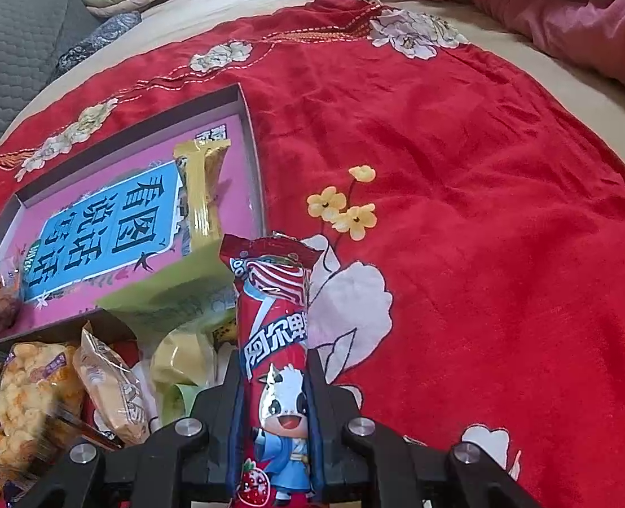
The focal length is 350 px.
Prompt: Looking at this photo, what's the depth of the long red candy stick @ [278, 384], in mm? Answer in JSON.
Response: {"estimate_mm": 91}

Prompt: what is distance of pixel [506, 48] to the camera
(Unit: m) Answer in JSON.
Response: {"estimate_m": 0.359}

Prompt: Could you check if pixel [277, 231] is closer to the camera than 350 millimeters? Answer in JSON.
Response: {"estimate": true}

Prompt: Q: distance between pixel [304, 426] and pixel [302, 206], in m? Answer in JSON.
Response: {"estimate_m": 0.146}

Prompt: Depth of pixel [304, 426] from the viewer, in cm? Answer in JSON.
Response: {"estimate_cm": 8.6}

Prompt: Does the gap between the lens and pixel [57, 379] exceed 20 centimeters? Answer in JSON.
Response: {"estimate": false}

